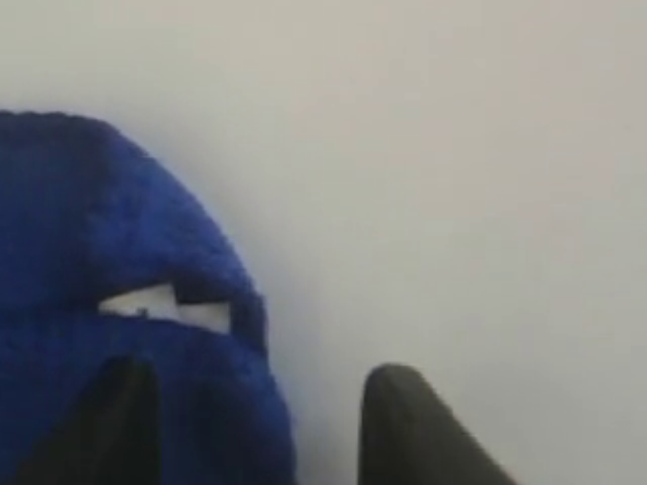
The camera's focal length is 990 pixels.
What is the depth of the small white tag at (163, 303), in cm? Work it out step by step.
True size ≈ 1.6 cm
Opposite edges: (116, 295), (229, 315)
Size in pixels = √((229 − 116)² + (315 − 295)²) = 115 px
Distance from the camera = focal length × true size ÷ size in pixels = 990 × 1.6 ÷ 115 = 13.8 cm
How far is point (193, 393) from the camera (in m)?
0.128
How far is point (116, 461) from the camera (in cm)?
9.1
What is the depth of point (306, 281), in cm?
14.4
